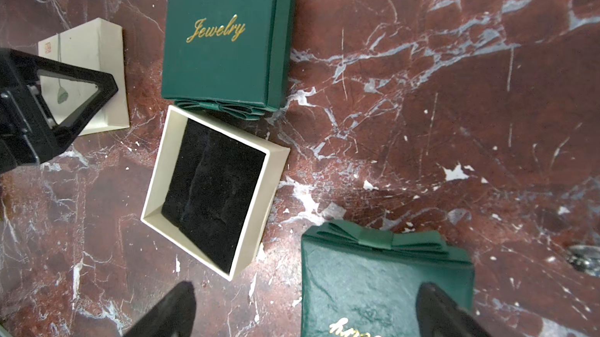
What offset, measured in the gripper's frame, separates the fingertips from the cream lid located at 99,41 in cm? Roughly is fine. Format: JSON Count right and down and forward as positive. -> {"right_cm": -18, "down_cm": -6, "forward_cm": 17}
